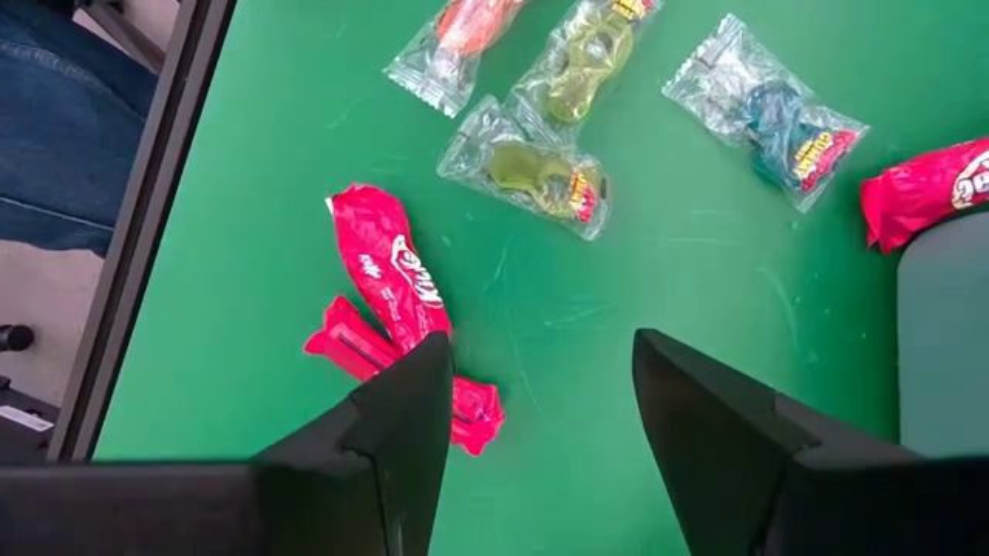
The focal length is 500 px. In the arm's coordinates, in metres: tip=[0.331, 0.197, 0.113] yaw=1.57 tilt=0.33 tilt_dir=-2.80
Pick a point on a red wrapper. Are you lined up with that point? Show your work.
Red wrapper: pixel (929, 187)
Spot straight below the gripper: (546, 308)
Offset right in the picture: about 0.142 m
Offset up in the picture: about 0.048 m
Picture right, in the arm's axes = (cos(yaw), sin(yaw)) = (cos(1.57), sin(1.57)) = (0.001, 1.000)
Picture up, in the arm's axes = (-sin(yaw), cos(yaw)) = (-1.000, 0.001)
Move = offset right * picture right + offset up * picture up = 0.142 * (0.001, 1.000) + 0.048 * (-1.000, 0.001) = (-0.048, 0.142) m
Target = tip + move = (0.331, 0.197) + (-0.048, 0.142) = (0.283, 0.339) m
Distance to move = sqrt((-0.048)^2 + 0.142^2) = 0.150 m
Lined up (within 0.02 m)? 0.150 >= 0.02, so no
